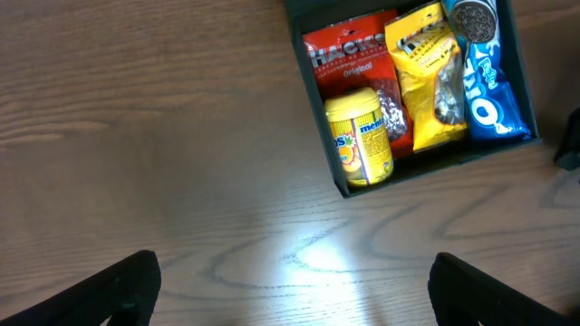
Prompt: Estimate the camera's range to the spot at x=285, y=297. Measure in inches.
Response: 15.4 inches

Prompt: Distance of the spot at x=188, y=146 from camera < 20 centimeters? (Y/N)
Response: N

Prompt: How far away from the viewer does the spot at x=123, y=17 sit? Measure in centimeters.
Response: 34.8 centimeters

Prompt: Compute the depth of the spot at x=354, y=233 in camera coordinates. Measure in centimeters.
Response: 37.8 centimeters

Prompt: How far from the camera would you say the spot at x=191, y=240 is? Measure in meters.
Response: 0.382 meters

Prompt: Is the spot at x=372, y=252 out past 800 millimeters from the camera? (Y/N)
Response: N

